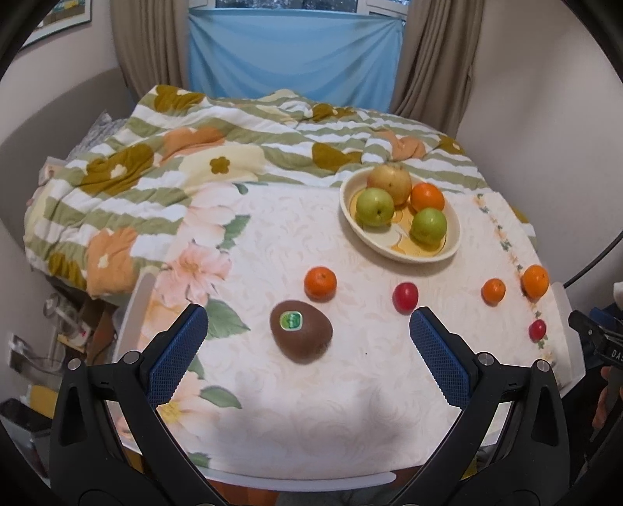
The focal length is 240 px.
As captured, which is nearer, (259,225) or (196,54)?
(259,225)

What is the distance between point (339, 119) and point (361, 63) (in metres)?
0.573

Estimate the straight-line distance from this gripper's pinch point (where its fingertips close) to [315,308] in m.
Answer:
0.100

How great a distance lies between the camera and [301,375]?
20.8 cm

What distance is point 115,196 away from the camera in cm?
60.8

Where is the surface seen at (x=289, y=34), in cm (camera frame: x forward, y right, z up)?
(102.5, -12.4, 119.6)

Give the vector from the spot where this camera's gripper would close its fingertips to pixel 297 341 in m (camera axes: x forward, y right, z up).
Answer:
(0.068, -0.011, -0.057)

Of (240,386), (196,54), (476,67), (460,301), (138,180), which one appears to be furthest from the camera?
(196,54)

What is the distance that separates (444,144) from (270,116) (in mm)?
832

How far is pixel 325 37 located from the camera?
41.22 inches

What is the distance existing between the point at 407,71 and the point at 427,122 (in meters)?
0.384

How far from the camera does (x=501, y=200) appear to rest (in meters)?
0.426

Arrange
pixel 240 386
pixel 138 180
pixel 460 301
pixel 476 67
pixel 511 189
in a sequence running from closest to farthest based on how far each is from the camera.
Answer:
pixel 240 386
pixel 460 301
pixel 138 180
pixel 511 189
pixel 476 67

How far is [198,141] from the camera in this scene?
0.760 metres

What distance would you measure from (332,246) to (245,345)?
167 millimetres

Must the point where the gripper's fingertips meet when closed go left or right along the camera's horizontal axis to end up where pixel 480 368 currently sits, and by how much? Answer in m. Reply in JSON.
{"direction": "right", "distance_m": 0.058}

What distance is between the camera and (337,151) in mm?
754

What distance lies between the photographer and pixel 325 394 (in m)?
0.197

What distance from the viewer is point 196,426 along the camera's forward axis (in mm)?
158

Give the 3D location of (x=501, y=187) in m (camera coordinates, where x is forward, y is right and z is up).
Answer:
(0.871, 0.925, 0.247)

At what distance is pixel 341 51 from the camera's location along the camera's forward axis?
1.116 meters

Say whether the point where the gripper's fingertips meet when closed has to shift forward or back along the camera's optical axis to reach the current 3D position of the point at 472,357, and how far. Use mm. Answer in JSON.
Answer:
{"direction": "back", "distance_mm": 67}

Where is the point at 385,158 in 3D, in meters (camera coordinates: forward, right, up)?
(0.774, 0.262, 0.277)

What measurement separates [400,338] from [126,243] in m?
0.669

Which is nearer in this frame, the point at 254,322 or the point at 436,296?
the point at 254,322

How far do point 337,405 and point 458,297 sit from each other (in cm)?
21.0

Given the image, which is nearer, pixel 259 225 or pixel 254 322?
pixel 254 322
